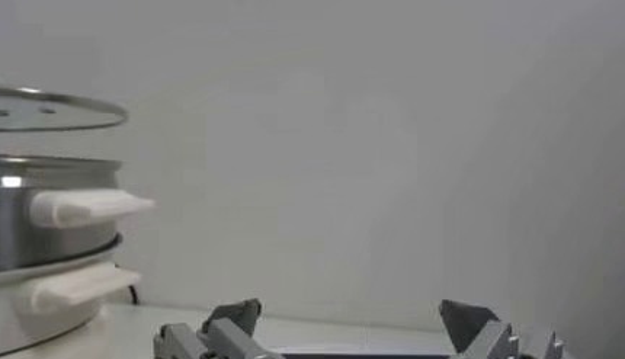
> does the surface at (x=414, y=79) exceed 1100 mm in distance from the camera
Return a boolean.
False
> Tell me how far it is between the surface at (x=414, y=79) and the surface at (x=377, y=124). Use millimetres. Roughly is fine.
Estimated: 81 mm.
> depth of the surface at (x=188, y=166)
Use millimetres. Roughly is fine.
Roughly 714 mm.
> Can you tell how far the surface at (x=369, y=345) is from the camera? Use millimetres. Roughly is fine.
The camera is 609 mm from the surface at (x=369, y=345).
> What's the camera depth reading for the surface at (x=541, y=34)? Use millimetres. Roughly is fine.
Somewhere near 643 mm.
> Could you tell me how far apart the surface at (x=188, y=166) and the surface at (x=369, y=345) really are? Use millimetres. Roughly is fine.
I get 364 mm.
